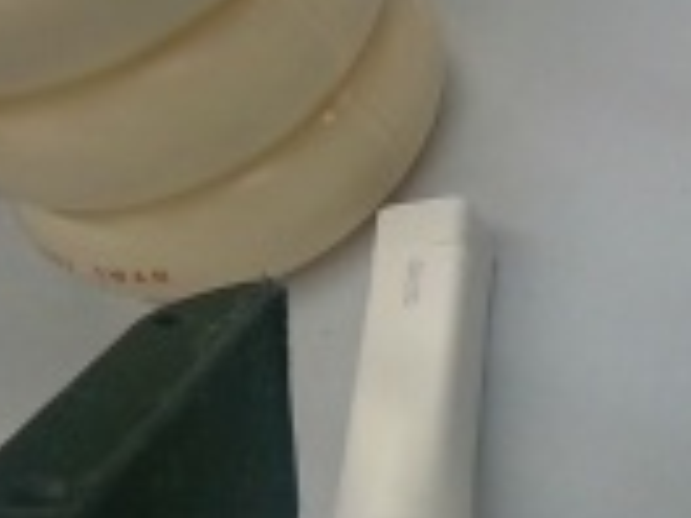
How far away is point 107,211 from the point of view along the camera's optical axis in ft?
0.772

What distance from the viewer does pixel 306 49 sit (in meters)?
0.217

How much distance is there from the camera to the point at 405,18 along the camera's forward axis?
0.792 feet

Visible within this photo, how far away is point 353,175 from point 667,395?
0.078m

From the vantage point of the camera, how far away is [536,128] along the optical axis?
251mm

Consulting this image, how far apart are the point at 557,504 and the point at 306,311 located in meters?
0.075

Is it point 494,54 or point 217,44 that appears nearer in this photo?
point 217,44

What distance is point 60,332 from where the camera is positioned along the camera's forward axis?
0.906ft

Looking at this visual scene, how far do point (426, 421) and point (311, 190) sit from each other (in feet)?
0.198

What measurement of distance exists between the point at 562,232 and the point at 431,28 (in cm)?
5.6

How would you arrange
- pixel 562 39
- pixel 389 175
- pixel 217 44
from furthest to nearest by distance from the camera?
pixel 562 39 > pixel 389 175 > pixel 217 44

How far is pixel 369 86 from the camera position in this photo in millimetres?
233

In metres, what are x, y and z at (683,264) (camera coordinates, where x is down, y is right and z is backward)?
(0.001, 0.066, -0.214)

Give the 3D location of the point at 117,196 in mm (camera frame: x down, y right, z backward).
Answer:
(-12, -40, -225)

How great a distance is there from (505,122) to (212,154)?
0.070 meters

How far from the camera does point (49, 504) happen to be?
70 millimetres

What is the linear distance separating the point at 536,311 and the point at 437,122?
0.201 ft

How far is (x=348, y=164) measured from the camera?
23.5cm

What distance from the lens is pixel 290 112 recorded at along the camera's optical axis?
222 mm

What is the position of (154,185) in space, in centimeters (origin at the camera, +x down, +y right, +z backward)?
(-1.3, -3.4, -22.3)

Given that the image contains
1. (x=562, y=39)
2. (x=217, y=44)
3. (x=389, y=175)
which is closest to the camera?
(x=217, y=44)

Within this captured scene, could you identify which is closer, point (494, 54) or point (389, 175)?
point (389, 175)
